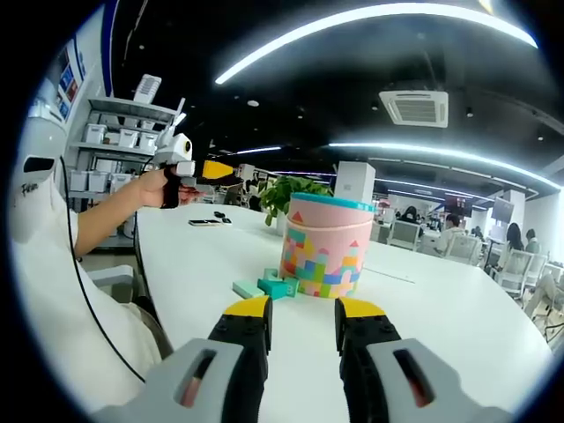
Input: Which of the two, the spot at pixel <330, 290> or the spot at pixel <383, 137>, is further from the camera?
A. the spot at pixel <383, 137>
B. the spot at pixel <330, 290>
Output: A.
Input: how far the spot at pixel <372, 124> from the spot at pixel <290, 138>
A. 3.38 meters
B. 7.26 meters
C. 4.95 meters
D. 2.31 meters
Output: D.
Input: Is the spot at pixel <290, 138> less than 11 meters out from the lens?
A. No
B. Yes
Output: B.
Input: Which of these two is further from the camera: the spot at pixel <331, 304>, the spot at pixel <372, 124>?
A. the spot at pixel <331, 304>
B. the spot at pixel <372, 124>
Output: B.
